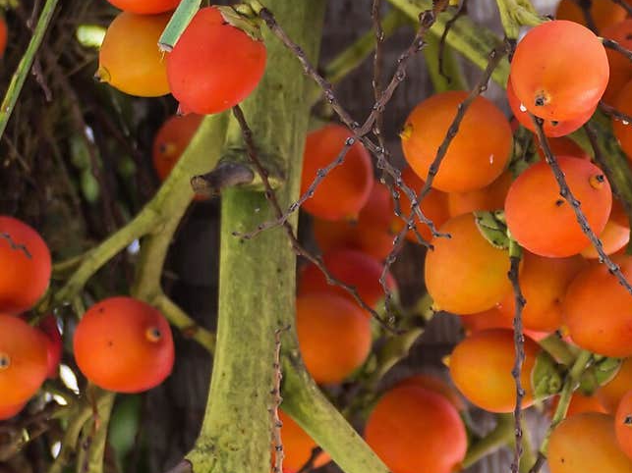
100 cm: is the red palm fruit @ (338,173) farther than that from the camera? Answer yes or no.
No
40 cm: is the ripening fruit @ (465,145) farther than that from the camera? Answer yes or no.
Yes
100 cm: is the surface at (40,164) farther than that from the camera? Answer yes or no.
No
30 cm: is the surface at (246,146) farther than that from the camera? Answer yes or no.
Yes
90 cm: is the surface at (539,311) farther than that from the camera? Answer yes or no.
No
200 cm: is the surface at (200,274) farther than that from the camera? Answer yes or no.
No
